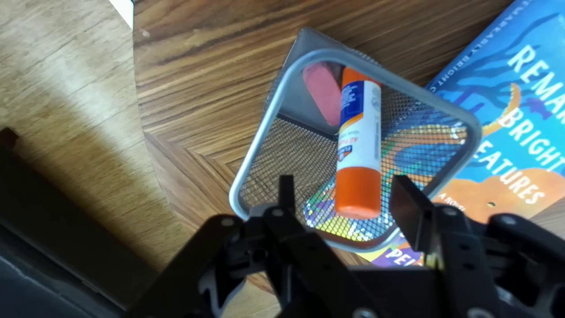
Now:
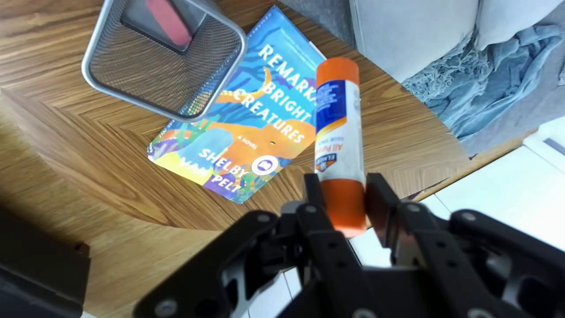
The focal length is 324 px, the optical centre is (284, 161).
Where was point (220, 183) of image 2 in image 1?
[396, 259]
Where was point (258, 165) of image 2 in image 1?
hidden
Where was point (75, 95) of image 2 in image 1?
[226, 138]
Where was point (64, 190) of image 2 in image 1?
[177, 233]
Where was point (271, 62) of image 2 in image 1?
[526, 76]
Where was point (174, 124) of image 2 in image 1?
hidden
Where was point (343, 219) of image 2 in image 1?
moved
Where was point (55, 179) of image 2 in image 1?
[171, 222]
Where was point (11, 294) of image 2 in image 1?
out of view
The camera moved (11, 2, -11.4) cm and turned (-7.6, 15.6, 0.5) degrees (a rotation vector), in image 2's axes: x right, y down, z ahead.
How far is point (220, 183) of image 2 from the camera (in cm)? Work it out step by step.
Same point in image 1: (396, 259)
Lens distortion: small
Corrected for the turn = (396, 259) rotated by (7.6, -15.6, -0.5) degrees = (302, 209)
Disparity in x = 302 - 220 = 82 px
Pixels from centre = 302 - 284 = 18 px
Depth = (focal length * move right - pixels from centre * move ahead) / disparity = (324 * 11 - 18 * (-11.4)) / 82 = (3564 - (-205.2)) / 82 = 3769.2 / 82 = 46.0 cm
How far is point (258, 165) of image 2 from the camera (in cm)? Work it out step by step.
Same point in image 1: hidden, so can't triangulate
Depth by eye ≈ 44.8 cm
